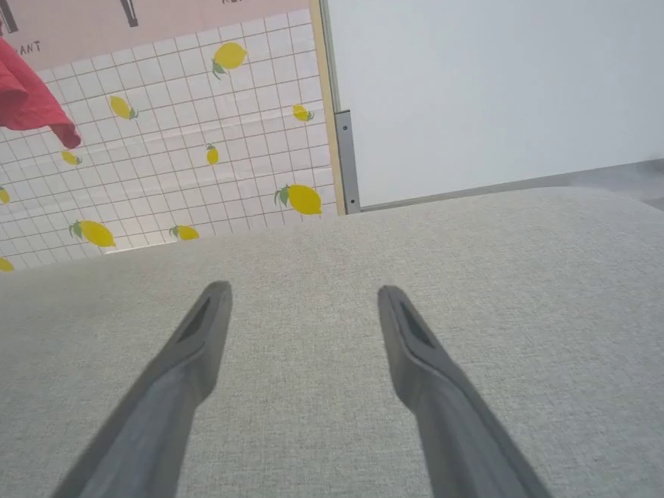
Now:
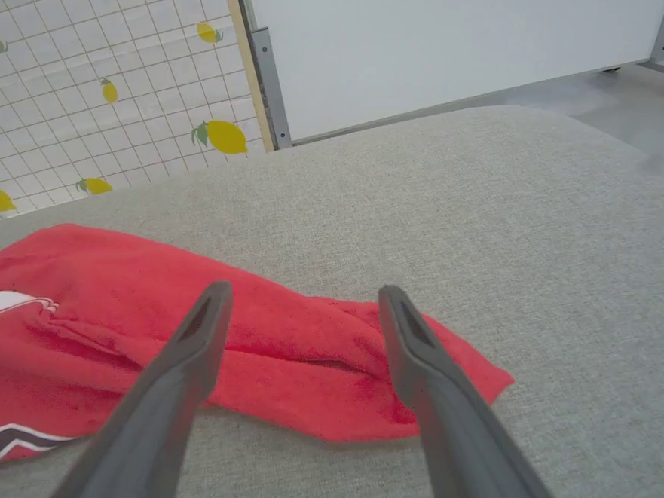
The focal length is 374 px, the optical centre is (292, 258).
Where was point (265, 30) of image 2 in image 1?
[347, 112]
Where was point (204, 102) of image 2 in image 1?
[290, 169]
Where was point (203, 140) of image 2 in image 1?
[284, 201]
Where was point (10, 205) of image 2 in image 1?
[112, 242]
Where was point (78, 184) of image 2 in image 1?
[172, 229]
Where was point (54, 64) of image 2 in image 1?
[171, 130]
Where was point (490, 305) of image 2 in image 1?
[568, 346]
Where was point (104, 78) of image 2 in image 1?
[210, 144]
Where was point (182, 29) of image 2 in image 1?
[281, 109]
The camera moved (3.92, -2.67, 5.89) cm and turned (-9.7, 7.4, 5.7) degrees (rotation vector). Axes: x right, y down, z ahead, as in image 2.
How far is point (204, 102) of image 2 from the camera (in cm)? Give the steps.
Same point in image 1: (290, 169)
Lens distortion: small
Corrected for the turn = (290, 169) rotated by (9.7, -7.4, -5.7) degrees = (227, 100)
Disparity in x = 227 - 204 = 23 px
Pixels from centre = 227 - 292 = -65 px
Depth = (focal length * move right - pixels from centre * move ahead) / disparity = (374 * 3.92 - (-65) * 5.89) / 23 = (1466.08 - (-382.85)) / 23 = 1848.93 / 23 = 80.4 cm
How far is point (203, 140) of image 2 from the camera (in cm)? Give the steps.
Same point in image 1: (284, 201)
Lens distortion: small
Corrected for the turn = (284, 201) rotated by (9.7, -7.4, -5.7) degrees = (225, 136)
Disparity in x = 225 - 203 = 22 px
Pixels from centre = 225 - 292 = -67 px
Depth = (focal length * move right - pixels from centre * move ahead) / disparity = (374 * 3.92 - (-67) * 5.89) / 22 = (1466.08 - (-394.63)) / 22 = 1860.71 / 22 = 84.6 cm
